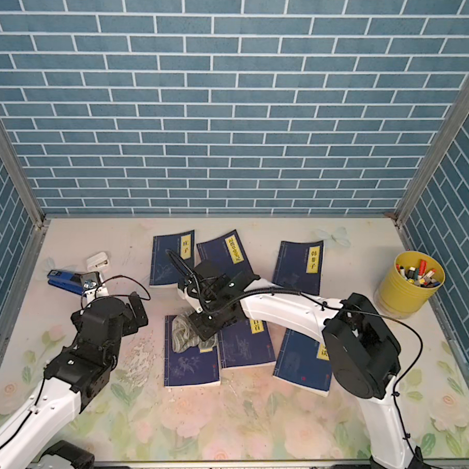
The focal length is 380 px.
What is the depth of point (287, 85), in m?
0.932
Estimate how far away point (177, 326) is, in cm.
93.2
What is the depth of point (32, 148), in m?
1.071
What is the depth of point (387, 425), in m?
0.591
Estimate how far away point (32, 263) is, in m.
1.133
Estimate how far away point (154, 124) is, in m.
1.014
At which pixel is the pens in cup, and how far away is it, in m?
(421, 276), 0.955 m
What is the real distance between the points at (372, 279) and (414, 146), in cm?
39.3
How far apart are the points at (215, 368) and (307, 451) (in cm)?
25.6
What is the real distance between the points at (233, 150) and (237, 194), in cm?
17.2
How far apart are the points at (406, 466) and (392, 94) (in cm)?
83.1
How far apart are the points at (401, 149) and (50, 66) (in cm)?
95.3
